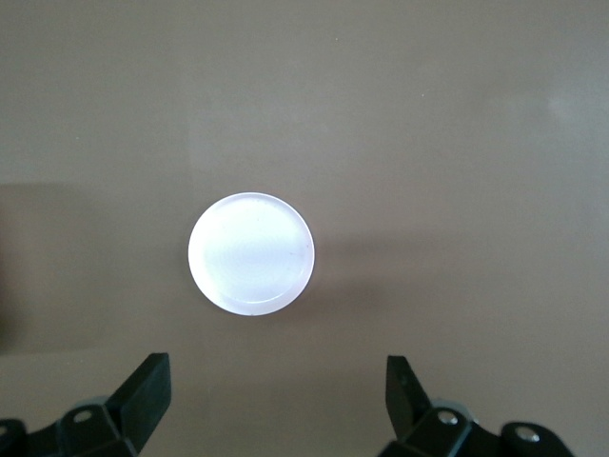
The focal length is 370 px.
Question: Tell me if the pink plate at (250,252) is beyond 41 in from the camera. (yes/no)
Answer: No.

Question: Give me the depth of pixel (210,306). (Unit: inches) Leave out the unit.
Answer: 22.4

Question: Camera-to-pixel (57,245) range in inches? Leave out the unit.
Answer: 21.5

Question: How far away from the viewer does pixel (115,232) sit in inches? Leave out the unit.
Answer: 21.5

